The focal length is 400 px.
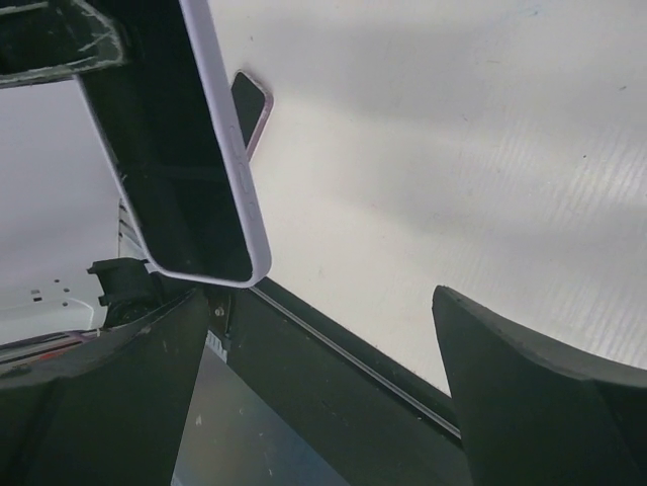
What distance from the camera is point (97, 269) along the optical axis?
0.49 m

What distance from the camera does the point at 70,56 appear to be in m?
0.15

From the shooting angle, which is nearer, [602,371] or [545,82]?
[602,371]

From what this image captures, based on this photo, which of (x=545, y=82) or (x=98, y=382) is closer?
(x=98, y=382)

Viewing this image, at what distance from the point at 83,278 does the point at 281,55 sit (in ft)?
1.16

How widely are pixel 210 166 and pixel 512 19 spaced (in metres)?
0.25

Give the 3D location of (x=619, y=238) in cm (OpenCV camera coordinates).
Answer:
(18.3, -0.6, 24.3)

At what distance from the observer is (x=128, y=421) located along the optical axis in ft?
0.29

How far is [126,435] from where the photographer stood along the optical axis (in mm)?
87

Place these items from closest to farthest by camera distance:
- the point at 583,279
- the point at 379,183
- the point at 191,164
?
the point at 191,164
the point at 583,279
the point at 379,183

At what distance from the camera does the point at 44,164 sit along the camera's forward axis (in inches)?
26.52

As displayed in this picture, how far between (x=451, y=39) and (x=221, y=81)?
23.4 cm

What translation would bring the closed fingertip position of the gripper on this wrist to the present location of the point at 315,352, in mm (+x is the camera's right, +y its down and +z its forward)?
(-8, 101, 296)

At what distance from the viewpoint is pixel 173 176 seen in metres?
0.16

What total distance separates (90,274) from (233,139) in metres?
0.43

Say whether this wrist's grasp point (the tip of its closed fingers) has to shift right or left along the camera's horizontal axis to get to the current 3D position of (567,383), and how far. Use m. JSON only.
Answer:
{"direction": "right", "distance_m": 0.043}

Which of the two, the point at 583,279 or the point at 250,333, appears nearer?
the point at 583,279

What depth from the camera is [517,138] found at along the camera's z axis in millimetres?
277

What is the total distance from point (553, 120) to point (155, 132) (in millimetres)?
247

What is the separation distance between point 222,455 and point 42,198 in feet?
1.77

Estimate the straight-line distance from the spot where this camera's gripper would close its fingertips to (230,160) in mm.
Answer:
60

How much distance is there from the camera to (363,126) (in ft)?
1.21

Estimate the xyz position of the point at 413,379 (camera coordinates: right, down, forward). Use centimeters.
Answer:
(8.2, 12.0, 36.1)

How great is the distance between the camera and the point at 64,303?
1.452 feet

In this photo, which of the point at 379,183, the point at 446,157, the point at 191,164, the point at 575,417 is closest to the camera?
the point at 575,417

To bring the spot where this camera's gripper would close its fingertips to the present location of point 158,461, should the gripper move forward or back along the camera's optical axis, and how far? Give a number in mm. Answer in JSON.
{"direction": "back", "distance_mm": 47}

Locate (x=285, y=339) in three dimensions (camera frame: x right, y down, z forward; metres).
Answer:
(-0.047, 0.111, 0.480)
